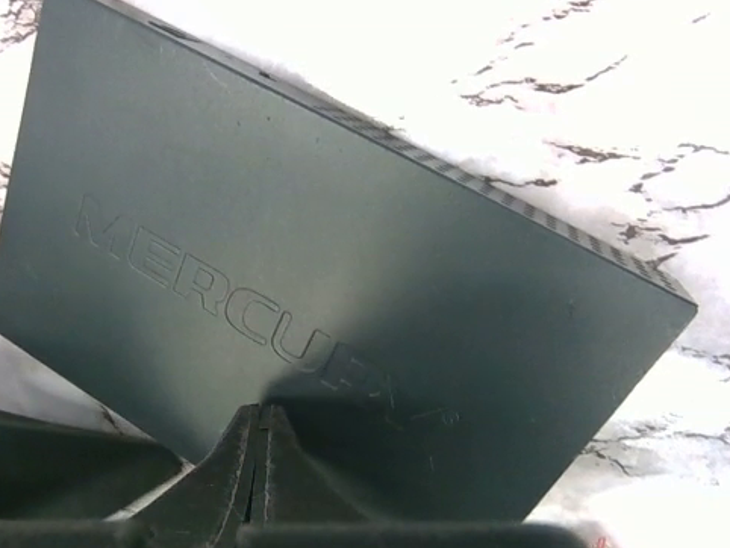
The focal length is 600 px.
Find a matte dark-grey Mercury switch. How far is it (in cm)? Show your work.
Location: (224, 241)
Opposite edges: (17, 153), (581, 447)
Span in the image = sqrt((581 - 17)**2 + (447 - 153)**2) = 636 px
Physical span ~ 15.4 cm
Distance from the camera = focal length * physical span / span in the image = 600 * 15.4 / 636 = 14.5 cm
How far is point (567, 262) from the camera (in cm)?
11.3
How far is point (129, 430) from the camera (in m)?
0.206
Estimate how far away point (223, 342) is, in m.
0.151
